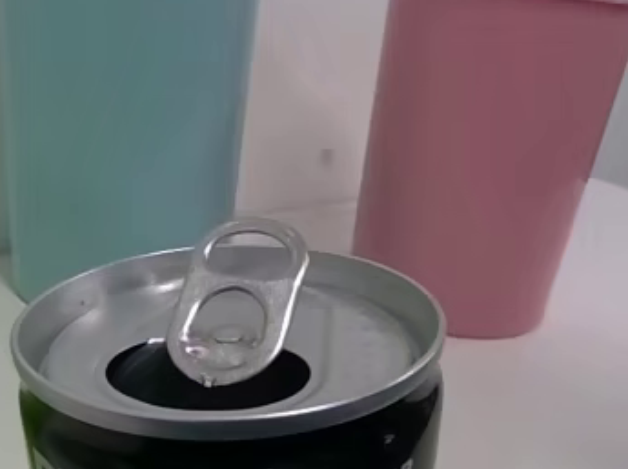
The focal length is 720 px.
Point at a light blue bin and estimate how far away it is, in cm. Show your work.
Position in the image: (124, 99)
Edge pixels: (6, 114), (240, 137)
Size in the image = √((240 - 6)² + (137 - 114)²) = 235 px
True size ≈ 14.1 cm
Distance from the camera = focal length × true size / size in the image = 720 × 14.1 / 235 = 43.2 cm
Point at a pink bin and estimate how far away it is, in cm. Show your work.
Position in the image: (485, 135)
Edge pixels: (368, 142), (589, 174)
Size in the image = √((589 - 368)² + (174 - 142)²) = 223 px
True size ≈ 14.7 cm
Distance from the camera = focal length × true size / size in the image = 720 × 14.7 / 223 = 47.5 cm
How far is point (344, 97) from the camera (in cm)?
68.5
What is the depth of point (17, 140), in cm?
42.7
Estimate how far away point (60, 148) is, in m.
0.411
